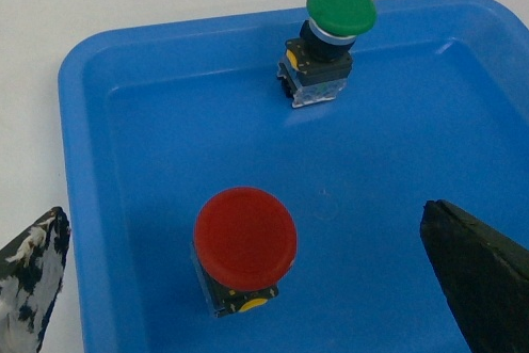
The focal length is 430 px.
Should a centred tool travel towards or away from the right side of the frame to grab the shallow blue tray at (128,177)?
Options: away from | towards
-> away from
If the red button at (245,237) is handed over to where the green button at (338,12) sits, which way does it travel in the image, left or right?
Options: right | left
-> right
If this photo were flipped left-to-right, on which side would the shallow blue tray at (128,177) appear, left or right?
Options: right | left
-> right
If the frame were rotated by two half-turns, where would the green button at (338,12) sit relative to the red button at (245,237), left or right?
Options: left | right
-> right
